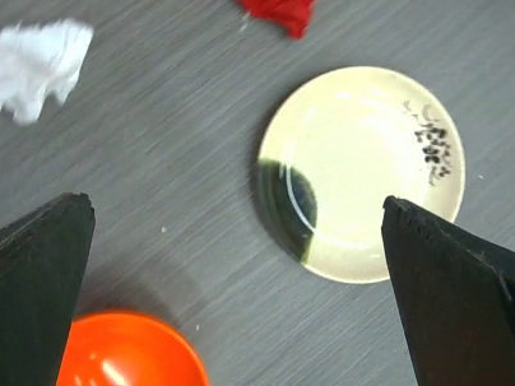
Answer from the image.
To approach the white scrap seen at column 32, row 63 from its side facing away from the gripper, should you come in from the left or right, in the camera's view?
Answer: left
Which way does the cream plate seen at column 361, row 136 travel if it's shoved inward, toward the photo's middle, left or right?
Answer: left
